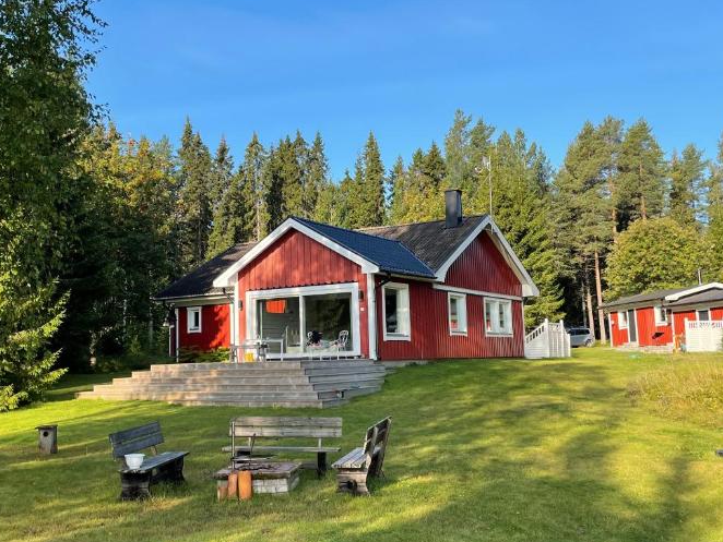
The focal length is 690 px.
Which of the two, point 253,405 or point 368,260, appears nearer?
point 253,405

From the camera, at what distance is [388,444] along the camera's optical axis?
10.8m

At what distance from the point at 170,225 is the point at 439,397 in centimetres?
3601

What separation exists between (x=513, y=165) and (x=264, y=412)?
5412 cm

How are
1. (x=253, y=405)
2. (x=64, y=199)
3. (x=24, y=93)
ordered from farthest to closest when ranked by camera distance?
(x=253, y=405) → (x=64, y=199) → (x=24, y=93)

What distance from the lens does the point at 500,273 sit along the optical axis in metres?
28.8

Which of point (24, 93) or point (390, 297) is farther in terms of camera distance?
point (390, 297)

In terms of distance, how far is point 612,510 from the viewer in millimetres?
7455

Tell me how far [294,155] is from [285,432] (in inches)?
2355

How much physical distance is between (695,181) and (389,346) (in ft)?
191

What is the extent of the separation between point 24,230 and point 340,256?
11.8 m

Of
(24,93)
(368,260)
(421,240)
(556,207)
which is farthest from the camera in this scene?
(556,207)

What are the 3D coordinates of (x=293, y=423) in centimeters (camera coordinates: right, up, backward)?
(-90, -199, -900)

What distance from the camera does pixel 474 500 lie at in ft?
24.7

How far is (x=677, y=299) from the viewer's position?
37071mm

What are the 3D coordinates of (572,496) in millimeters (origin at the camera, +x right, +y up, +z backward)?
(2352, -2516, -7885)

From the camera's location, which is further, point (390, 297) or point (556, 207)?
point (556, 207)

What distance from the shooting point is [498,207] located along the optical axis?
4895 cm

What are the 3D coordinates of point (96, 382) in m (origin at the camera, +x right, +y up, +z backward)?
(-9.87, -4.13, -25.33)

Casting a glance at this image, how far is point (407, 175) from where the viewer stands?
7030 centimetres

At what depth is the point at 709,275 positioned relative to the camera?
5482 cm

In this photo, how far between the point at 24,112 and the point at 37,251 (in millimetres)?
2331

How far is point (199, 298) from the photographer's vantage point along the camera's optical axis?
91.9 feet
